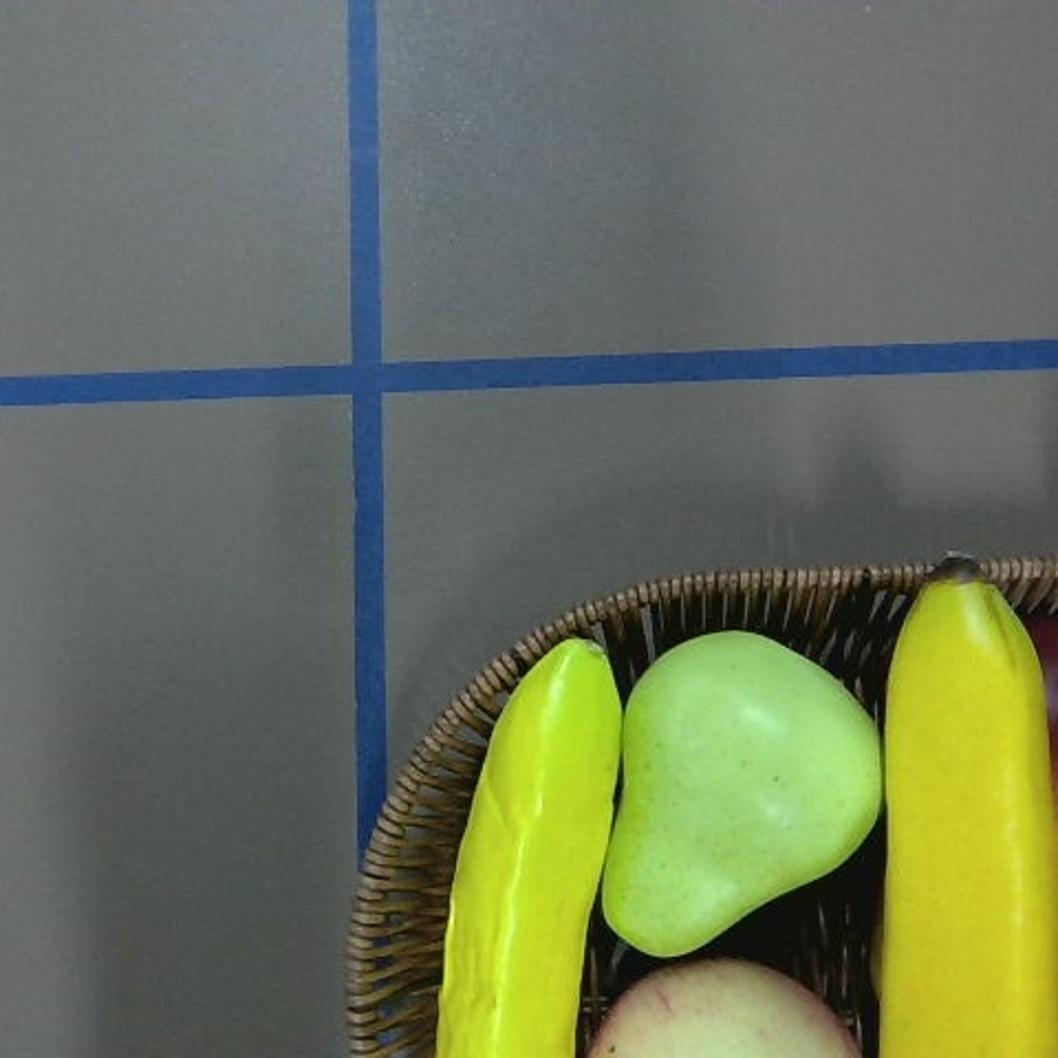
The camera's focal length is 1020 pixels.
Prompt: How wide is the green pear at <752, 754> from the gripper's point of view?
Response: 6.3 centimeters

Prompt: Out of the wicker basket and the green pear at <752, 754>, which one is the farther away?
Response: The wicker basket

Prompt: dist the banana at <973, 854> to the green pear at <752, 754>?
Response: 5.4 centimeters

